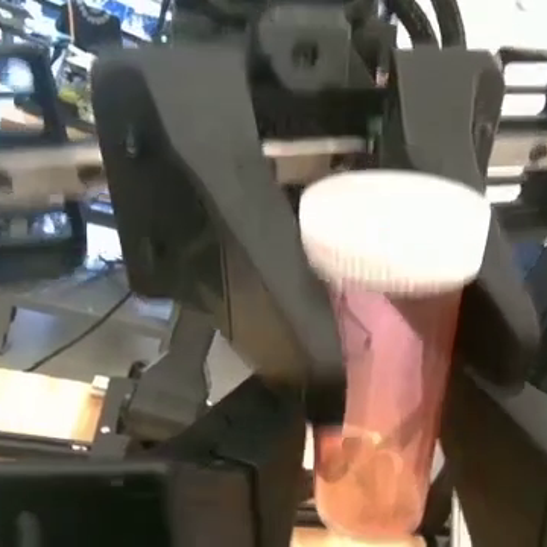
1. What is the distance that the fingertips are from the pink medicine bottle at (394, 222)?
0.053 m
